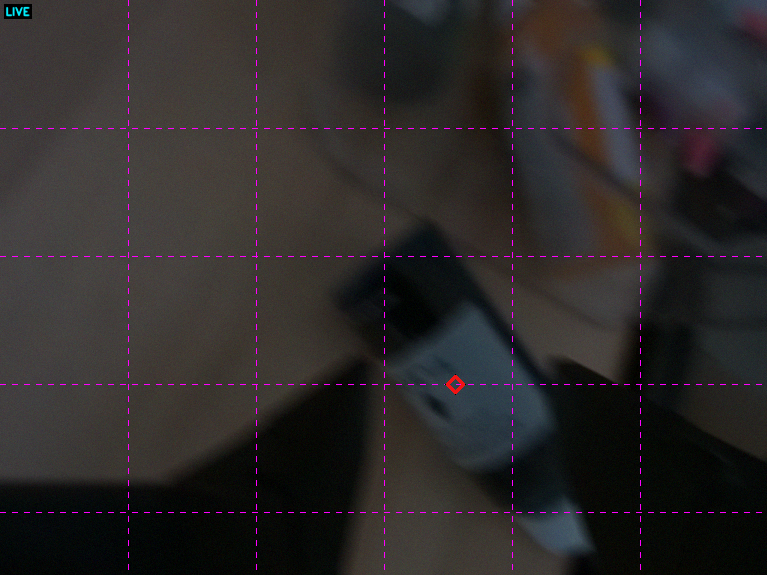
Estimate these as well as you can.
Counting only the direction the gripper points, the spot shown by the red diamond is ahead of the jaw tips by 2 cm.
